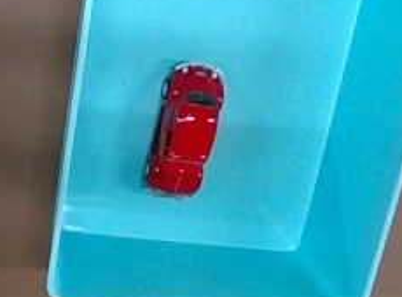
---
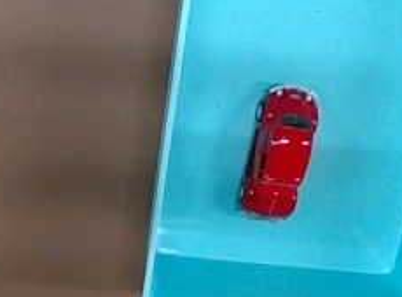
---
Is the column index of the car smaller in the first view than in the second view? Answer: yes
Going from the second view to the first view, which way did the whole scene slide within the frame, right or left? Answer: left
